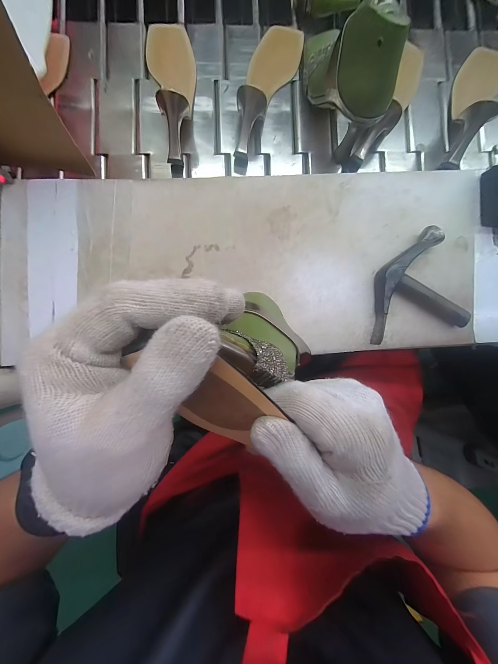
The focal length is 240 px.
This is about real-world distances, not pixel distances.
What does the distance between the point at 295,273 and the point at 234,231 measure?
0.335 ft

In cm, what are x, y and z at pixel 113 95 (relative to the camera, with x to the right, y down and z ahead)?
(-21.9, -38.1, 39.3)

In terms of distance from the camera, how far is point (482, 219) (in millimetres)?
347

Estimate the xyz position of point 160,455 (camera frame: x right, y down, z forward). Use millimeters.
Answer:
(-44, 61, 121)

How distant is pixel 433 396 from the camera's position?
2.500 feet

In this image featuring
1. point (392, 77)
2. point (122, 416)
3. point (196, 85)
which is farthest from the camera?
point (196, 85)

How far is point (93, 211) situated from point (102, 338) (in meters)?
0.307

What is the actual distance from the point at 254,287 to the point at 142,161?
0.282m

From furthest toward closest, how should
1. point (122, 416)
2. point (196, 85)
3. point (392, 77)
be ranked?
point (196, 85) → point (392, 77) → point (122, 416)

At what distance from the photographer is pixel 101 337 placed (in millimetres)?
109

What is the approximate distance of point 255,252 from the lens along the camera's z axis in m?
0.335

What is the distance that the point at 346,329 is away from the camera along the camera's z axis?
338 mm

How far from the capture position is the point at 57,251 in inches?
12.58

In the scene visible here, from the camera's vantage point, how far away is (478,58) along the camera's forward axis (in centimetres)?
40.8

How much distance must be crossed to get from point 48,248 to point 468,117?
25.00 inches

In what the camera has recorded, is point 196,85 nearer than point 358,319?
No

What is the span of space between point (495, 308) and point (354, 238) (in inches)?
8.74

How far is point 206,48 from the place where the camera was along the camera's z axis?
401 mm

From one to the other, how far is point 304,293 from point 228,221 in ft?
0.474

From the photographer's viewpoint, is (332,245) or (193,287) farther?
(332,245)

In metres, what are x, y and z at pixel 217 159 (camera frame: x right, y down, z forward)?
(-0.052, -0.280, 0.397)

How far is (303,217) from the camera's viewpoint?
0.338m

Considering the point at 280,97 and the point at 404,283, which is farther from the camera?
the point at 280,97
